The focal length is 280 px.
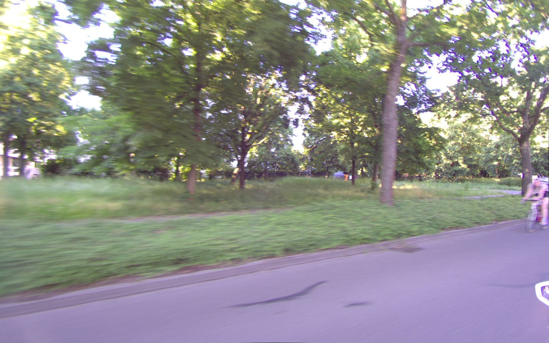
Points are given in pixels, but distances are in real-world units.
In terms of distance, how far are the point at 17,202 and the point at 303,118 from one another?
50.9 ft

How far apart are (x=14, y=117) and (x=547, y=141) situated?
145ft

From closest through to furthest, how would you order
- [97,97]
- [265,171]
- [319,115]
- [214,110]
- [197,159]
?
[97,97]
[197,159]
[214,110]
[319,115]
[265,171]

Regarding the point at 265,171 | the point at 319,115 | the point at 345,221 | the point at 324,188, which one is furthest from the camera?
the point at 265,171

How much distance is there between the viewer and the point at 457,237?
7.53 m

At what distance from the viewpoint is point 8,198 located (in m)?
8.56

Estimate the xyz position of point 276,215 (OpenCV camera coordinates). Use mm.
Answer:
(0, 958, 6722)

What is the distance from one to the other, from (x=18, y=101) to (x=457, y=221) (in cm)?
2251

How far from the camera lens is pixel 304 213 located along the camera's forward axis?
7.32 metres

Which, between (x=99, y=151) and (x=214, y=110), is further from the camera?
(x=214, y=110)

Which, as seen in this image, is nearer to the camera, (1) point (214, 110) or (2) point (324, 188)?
(1) point (214, 110)

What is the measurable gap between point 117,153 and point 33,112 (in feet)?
37.4

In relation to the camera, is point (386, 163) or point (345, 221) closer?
point (345, 221)

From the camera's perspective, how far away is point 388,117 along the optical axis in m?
8.90

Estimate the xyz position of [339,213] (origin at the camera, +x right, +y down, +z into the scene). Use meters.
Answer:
(1.67, 1.00, 7.41)

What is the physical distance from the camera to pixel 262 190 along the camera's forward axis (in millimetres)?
16866

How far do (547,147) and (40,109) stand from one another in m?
42.7

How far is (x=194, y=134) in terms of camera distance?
1133cm

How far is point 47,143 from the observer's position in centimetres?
2479

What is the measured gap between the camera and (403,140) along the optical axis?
18564mm

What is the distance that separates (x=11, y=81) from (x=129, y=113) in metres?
12.6

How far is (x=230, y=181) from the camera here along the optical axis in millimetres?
24846

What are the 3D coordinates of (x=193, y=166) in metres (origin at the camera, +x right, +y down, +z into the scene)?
(-3.38, -0.29, 11.50)
